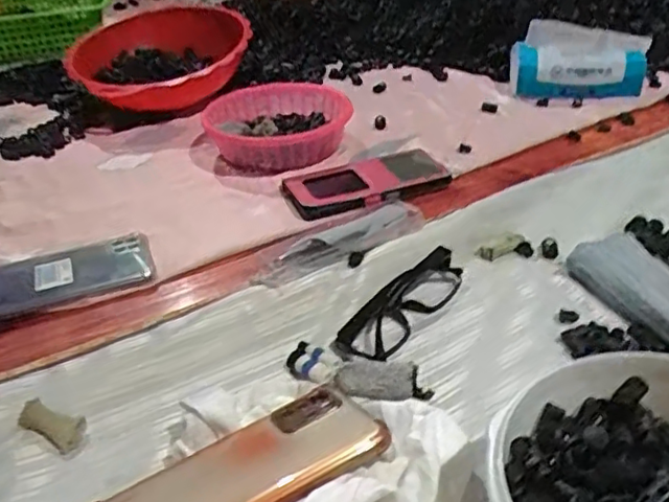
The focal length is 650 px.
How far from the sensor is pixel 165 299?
0.562 metres

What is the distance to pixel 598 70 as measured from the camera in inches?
33.51

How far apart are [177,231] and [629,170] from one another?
1.565 feet

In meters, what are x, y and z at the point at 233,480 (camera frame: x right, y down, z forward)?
(-0.054, 0.123, 0.349)

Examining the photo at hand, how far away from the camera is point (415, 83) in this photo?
1.066m

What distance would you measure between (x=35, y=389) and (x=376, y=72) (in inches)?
32.21

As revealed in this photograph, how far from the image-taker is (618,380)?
1.162 ft

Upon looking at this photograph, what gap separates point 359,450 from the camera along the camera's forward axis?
35.1cm

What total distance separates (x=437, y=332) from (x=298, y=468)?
18.4cm

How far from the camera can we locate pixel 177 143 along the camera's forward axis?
2.865 feet

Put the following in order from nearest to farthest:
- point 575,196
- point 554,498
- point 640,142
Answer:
point 554,498
point 575,196
point 640,142

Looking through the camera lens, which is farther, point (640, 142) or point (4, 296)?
point (640, 142)

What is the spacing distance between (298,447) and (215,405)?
0.072 metres

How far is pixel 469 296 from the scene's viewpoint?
0.527 metres

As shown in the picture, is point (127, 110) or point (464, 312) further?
point (127, 110)

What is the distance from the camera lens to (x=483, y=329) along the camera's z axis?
488 millimetres

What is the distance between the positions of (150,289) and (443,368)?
0.875ft

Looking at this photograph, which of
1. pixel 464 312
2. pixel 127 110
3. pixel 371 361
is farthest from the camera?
pixel 127 110

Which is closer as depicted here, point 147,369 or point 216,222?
point 147,369

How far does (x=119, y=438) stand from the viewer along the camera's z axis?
1.420ft

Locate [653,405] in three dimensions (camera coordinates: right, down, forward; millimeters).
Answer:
(169, 81, 344)

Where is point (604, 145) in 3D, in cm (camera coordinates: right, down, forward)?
(31.0, -12.1, 74.9)

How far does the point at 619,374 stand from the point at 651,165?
403 millimetres
